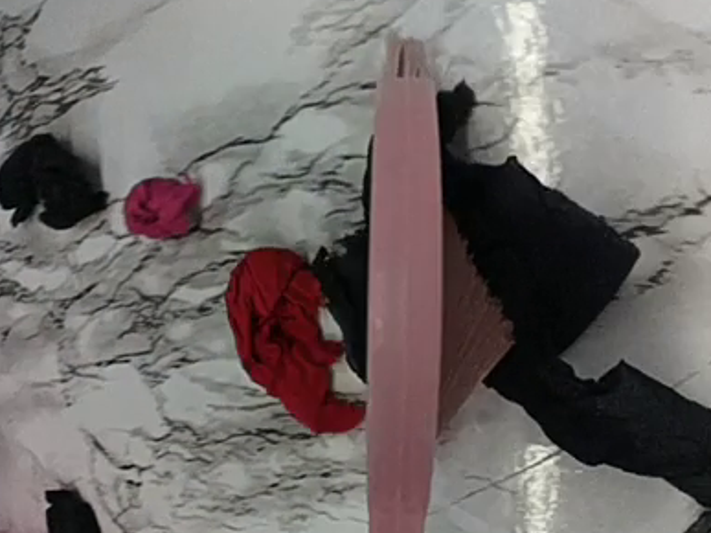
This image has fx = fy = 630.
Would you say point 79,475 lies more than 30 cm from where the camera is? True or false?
false
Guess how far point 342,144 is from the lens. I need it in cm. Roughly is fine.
Point 342,144 sits about 19 cm away.
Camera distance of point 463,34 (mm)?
I'd say 174 mm.
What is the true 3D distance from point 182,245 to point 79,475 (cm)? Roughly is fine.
The distance is about 11 cm.
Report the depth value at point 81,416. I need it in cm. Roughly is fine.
Roughly 23 cm from the viewpoint.
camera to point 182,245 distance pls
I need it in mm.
207 mm.
